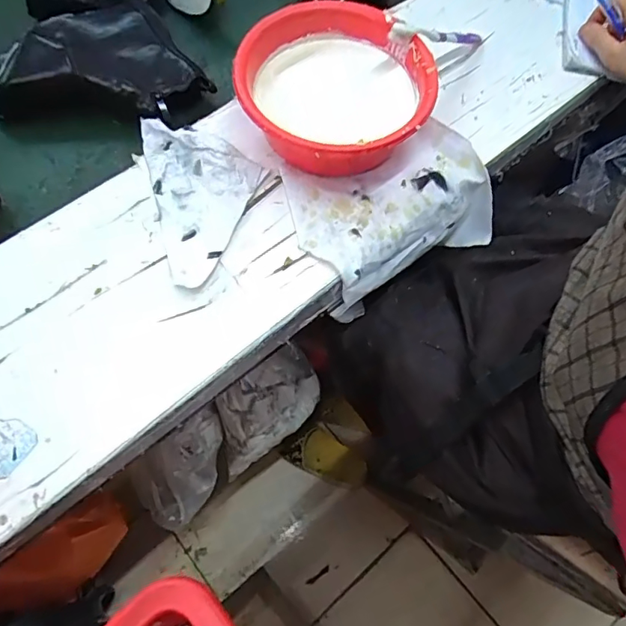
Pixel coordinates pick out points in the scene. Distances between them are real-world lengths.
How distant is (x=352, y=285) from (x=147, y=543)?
0.865 metres

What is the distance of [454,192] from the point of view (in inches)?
20.01

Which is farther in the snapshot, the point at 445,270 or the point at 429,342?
the point at 445,270

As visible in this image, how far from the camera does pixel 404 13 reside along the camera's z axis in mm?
592

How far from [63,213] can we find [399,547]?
942 millimetres

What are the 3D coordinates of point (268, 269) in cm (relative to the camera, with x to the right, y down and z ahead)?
(-4.2, -4.2, 46.9)

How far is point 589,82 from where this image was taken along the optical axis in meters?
0.572

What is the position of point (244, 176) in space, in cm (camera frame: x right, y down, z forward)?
(-7.0, -13.9, 49.9)

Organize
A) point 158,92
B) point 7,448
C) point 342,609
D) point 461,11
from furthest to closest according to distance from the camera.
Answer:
point 342,609, point 461,11, point 158,92, point 7,448

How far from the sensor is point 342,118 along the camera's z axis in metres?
0.576

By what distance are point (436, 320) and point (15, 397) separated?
15.62 inches

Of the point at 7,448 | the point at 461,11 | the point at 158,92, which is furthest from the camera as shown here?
the point at 461,11

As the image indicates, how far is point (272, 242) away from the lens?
0.480 meters

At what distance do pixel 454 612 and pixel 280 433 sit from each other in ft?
1.828

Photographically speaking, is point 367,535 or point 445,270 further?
point 367,535

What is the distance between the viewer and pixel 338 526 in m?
1.076

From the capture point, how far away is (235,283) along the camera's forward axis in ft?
1.518

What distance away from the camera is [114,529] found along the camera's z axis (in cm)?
81.9

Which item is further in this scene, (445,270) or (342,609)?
(342,609)

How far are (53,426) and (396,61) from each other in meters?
0.485

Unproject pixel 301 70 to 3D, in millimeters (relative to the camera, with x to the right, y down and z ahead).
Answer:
(-12, -260, 522)

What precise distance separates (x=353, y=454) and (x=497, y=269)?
2.238ft

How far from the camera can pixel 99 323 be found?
0.443 meters
